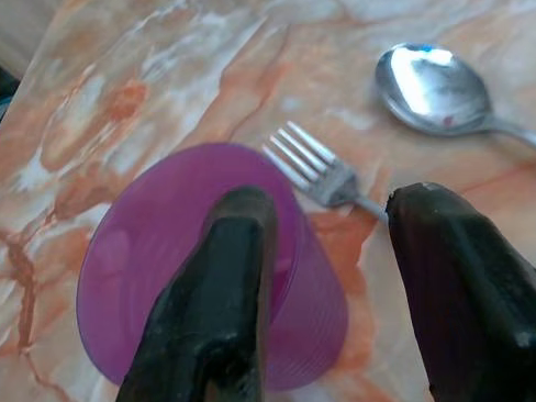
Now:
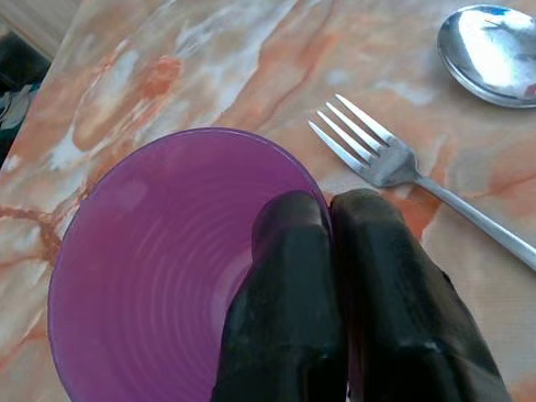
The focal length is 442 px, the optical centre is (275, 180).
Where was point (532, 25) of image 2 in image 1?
[452, 63]
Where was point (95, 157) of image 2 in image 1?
[62, 178]
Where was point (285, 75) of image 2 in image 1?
[243, 101]
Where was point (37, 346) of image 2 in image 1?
[6, 363]
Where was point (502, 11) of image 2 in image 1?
[429, 49]
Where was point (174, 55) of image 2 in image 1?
[140, 80]
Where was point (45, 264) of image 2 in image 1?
[13, 283]
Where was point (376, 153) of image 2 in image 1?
[322, 174]
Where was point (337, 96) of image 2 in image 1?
[289, 122]
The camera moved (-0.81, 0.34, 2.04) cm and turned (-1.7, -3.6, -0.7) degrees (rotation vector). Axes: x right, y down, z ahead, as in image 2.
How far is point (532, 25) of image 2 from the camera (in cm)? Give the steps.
Same point in image 1: (452, 63)
Lens distortion: small
Without the rotation = (452, 63) rotated by (1.7, 3.6, 0.7) degrees = (488, 48)
Shift in x = 488 - 532 = -44 px
Pixels from centre = 488 - 275 = 213 px
Depth = (focal length * move right - pixels from centre * move ahead) / shift = (442 * (-0.81) - 213 * 2.04) / (-44) = (-358.02 - 434.52) / (-44) = -792.54 / (-44) = 18.0 cm
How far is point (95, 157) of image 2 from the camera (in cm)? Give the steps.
Same point in image 1: (62, 178)
Lens distortion: small
Without the rotation = (62, 178) rotated by (1.7, 3.6, 0.7) degrees = (95, 163)
Shift in y = 163 - 157 = 6 px, too small to triangulate
Depth by eye ≈ 31.0 cm
